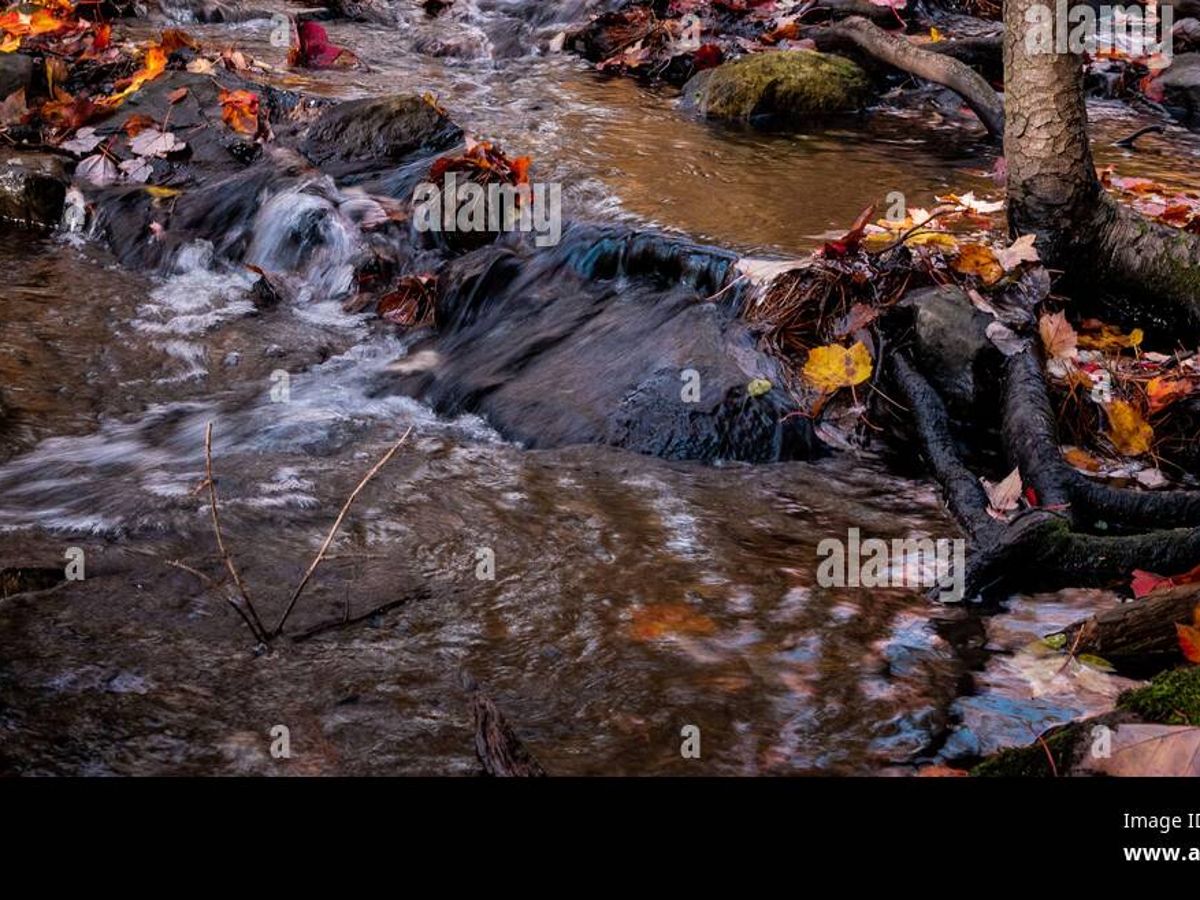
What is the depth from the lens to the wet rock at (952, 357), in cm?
393.8
